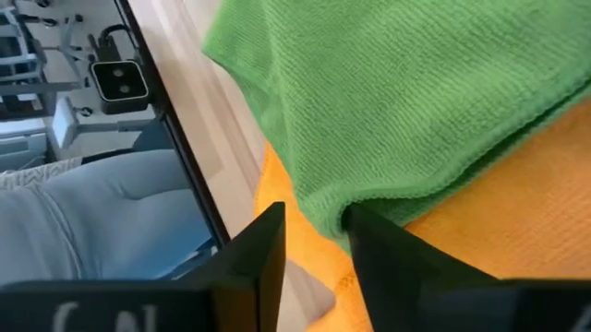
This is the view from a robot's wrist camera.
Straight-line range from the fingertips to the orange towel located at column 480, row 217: 5.9 cm.
